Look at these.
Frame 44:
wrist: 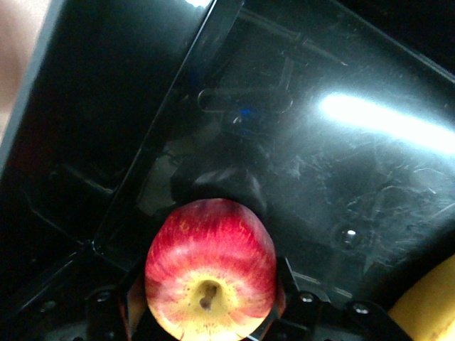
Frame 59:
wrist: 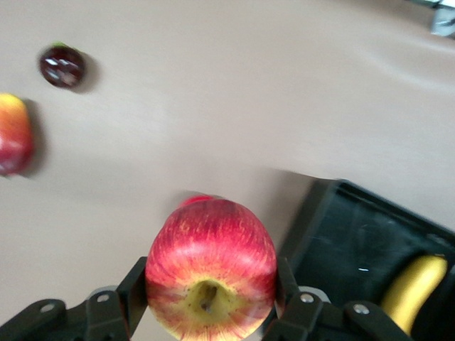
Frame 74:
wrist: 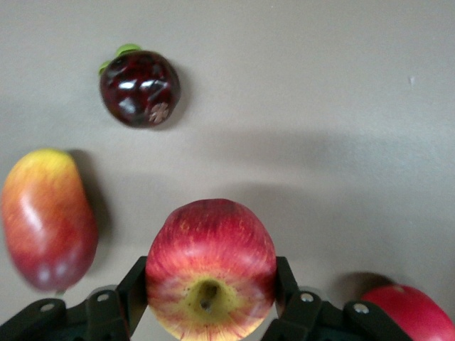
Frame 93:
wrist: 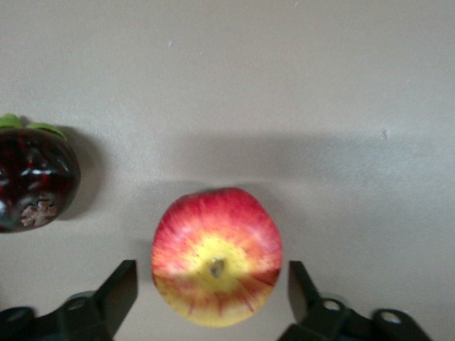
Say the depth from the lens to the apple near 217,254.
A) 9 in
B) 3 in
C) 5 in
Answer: C
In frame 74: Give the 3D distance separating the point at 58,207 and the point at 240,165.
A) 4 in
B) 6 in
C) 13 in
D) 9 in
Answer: B
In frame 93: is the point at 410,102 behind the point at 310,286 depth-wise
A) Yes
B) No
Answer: A
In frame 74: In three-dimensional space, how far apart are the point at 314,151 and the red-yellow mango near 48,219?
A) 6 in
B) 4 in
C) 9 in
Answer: C
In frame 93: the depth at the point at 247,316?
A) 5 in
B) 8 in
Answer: A
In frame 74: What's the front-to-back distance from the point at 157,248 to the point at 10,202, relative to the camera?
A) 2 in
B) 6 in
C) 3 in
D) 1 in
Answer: C
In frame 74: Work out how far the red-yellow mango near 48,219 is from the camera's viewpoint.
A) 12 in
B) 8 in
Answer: B
